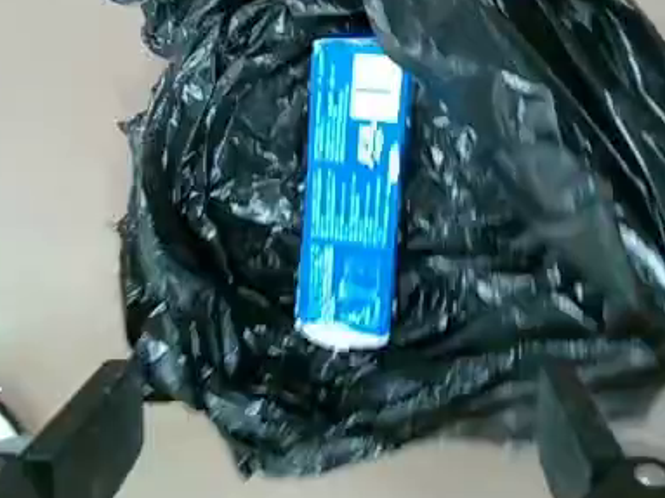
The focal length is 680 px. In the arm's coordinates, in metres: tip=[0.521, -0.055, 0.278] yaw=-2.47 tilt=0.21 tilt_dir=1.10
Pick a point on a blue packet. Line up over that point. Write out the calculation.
Blue packet: at (351, 188)
Where the gripper would land: (457, 144)
Error right in the image ≈ -0.054 m
Error up in the image ≈ -0.017 m
Image right, in the arm's axes = (cos(yaw), sin(yaw)) = (cos(-2.47), sin(-2.47)) = (-0.783, -0.622)
Image up, in the arm's axes = (-sin(yaw), cos(yaw)) = (0.622, -0.783)
Move = error right × image right + error up × image up = -0.054 × (-0.783, -0.622) + (-0.017) × (0.622, -0.783) = (0.032, 0.047) m
Goal = tip + move = (0.521, -0.055) + (0.032, 0.047) = (0.553, -0.008) m
Distance to move = √(0.032² + 0.047²) = 0.057 m
Lined up already (within 0.02 m)? 0.057 ≥ 0.02, so no
